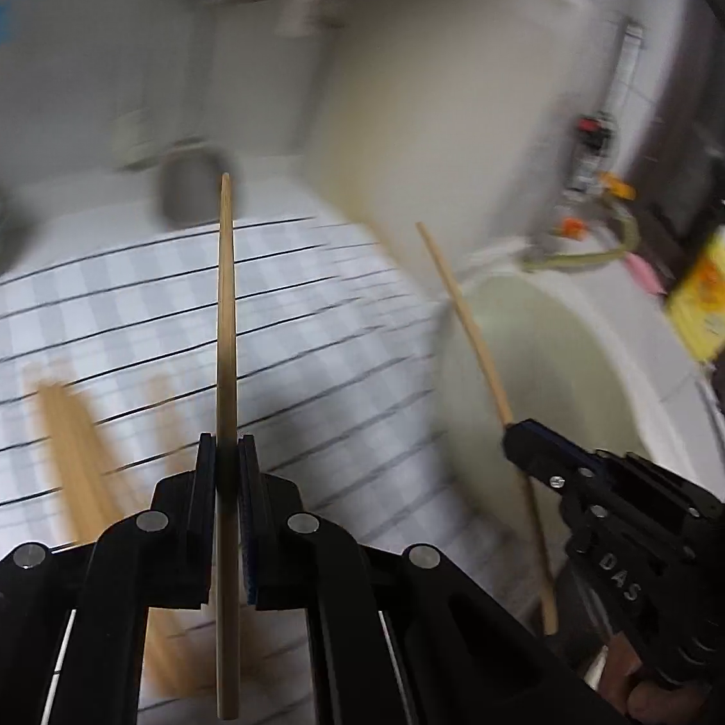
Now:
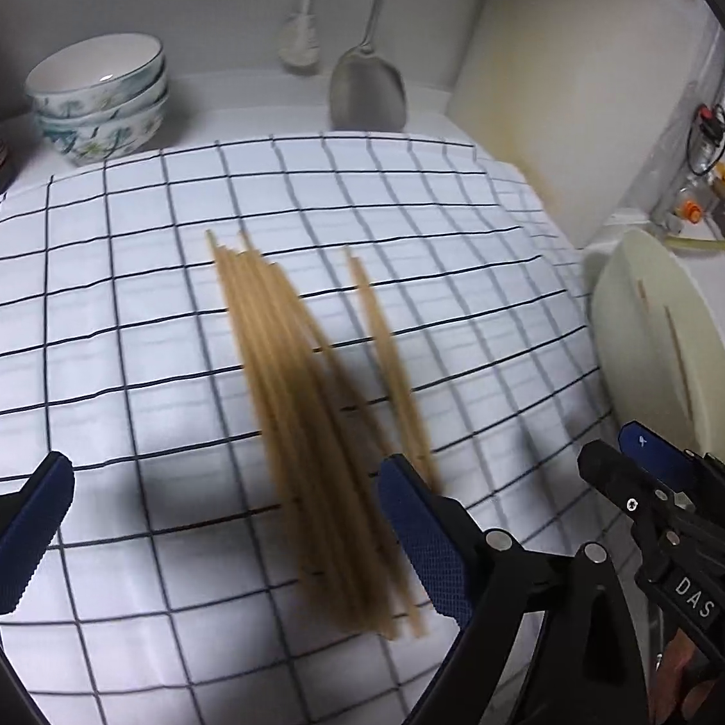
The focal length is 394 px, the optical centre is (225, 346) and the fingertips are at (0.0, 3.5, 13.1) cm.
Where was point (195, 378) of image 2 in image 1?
[19, 501]
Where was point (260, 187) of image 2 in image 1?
[80, 310]
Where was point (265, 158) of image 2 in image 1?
[85, 278]
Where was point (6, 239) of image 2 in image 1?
out of view
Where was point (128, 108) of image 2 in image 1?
out of view
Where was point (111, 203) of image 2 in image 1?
out of view
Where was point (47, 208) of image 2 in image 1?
out of view
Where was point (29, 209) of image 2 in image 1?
out of view
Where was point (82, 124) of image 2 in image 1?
out of view
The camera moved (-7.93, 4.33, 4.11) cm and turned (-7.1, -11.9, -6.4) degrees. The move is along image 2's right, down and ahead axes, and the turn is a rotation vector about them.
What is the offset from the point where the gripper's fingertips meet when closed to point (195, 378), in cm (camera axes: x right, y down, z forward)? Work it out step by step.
Same point in image 1: (19, 501)
Lens distortion: too large to triangulate
Depth by eye ~ 21.4 cm
Right of the camera = (x - centre x) * depth / focal length = (195 - 225) * 21.4 / 394 = -1.6 cm
Down from the camera = (y - centre y) * depth / focal length = (378 - 346) * 21.4 / 394 = 1.7 cm
Offset = (right, down, depth) - fingertips = (-1.6, 1.7, 21.4) - (0.0, 3.5, 13.1) = (-1.6, -1.8, 8.3) cm
Between the fingers? no
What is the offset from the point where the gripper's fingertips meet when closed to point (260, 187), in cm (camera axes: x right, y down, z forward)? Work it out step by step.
Same point in image 1: (80, 310)
Lens distortion: too large to triangulate
Depth by eye ~ 28.9 cm
Right of the camera ~ 2.7 cm
Down from the camera ~ -12.4 cm
Offset = (right, down, depth) - fingertips = (2.7, -12.4, 28.9) - (0.0, 3.5, 13.1) = (2.7, -15.9, 15.8) cm
Between the fingers? no
